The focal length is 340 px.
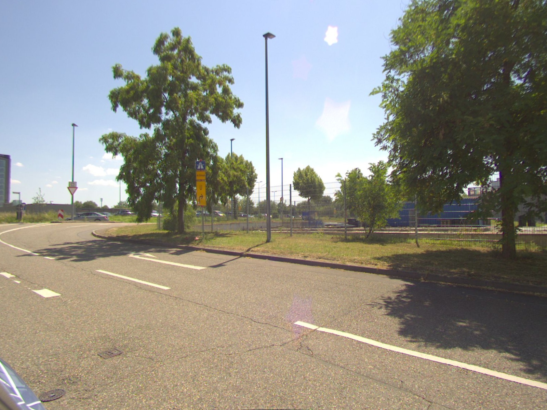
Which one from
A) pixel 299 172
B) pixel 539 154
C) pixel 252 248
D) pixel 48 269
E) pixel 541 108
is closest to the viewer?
pixel 541 108

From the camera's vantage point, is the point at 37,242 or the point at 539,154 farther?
the point at 37,242

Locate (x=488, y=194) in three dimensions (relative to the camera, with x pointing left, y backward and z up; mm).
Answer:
(-3928, -6187, 182)

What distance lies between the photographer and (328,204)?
12701mm

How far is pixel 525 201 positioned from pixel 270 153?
26.1ft

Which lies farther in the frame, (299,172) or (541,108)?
(299,172)

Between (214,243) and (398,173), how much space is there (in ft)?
25.6

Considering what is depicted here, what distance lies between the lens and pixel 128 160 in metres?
16.4

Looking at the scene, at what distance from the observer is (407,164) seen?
26.3ft

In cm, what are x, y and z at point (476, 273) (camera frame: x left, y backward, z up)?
(-426, -712, -140)

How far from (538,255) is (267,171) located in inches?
324

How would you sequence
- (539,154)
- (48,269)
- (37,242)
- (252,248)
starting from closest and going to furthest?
(539,154) → (48,269) → (252,248) → (37,242)

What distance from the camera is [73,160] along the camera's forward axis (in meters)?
29.4

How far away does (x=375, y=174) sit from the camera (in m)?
12.1

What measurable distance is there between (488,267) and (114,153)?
15.6 meters

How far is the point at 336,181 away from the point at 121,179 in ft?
34.9

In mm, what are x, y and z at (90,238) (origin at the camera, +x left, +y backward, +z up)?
(9615, -17990, -1723)

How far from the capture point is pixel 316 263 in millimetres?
8775

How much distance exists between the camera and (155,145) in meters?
15.9

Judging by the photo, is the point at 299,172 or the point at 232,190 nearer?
the point at 232,190

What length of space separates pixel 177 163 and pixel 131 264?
208 inches

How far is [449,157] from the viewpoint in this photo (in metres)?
6.09

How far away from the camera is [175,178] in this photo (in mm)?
13712
